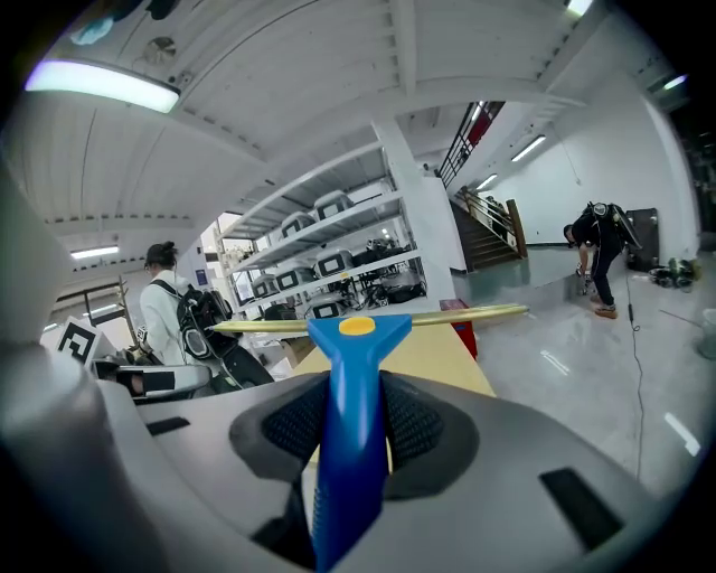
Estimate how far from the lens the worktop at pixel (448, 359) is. 0.40 metres
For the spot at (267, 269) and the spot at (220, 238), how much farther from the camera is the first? 0.64 metres
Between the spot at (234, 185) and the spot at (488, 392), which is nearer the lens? The spot at (488, 392)
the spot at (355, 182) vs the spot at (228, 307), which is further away The spot at (228, 307)
